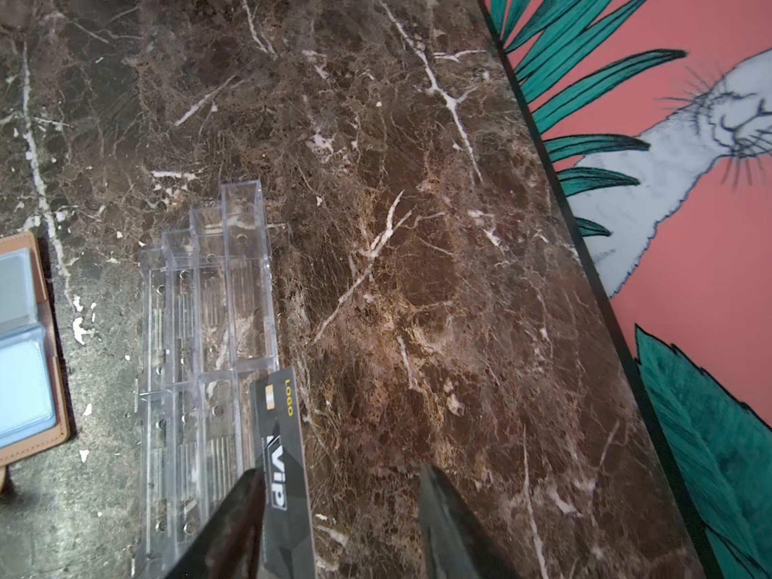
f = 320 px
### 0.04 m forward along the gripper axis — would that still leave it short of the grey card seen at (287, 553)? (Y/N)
N

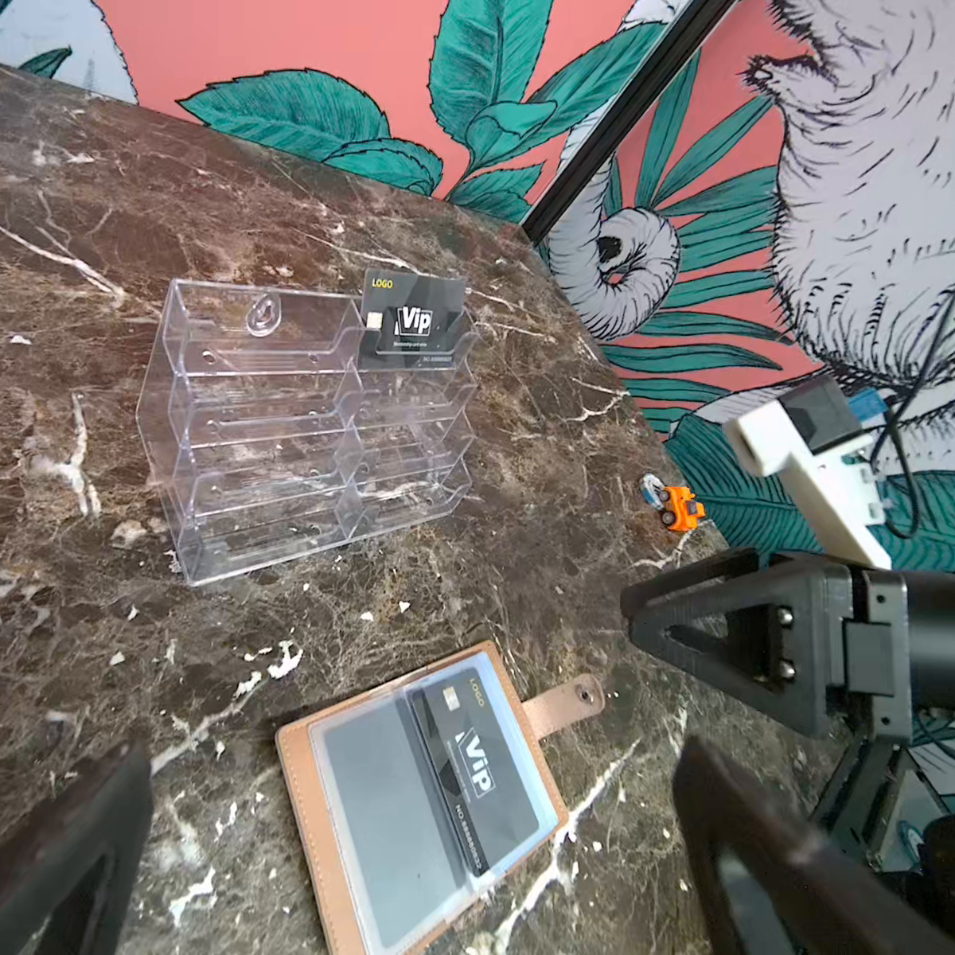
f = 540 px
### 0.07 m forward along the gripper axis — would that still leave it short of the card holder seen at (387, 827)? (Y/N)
Y

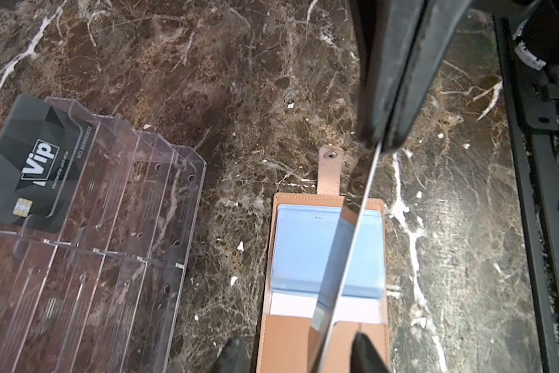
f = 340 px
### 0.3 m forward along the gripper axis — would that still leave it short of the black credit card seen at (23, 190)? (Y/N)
N

